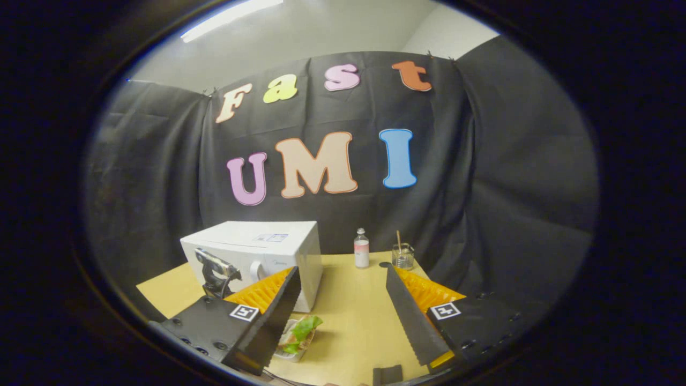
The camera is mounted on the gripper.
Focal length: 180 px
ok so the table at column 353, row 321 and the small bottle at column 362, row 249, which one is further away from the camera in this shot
the small bottle

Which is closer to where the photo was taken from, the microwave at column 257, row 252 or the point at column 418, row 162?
Looks like the microwave at column 257, row 252.

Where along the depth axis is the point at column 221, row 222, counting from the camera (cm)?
86.3 cm, roughly.

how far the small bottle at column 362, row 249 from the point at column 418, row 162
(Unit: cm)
Approximately 50.5 cm.

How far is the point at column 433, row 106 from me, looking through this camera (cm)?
Somewhere near 68.0 cm.

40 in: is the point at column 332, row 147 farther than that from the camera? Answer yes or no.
no

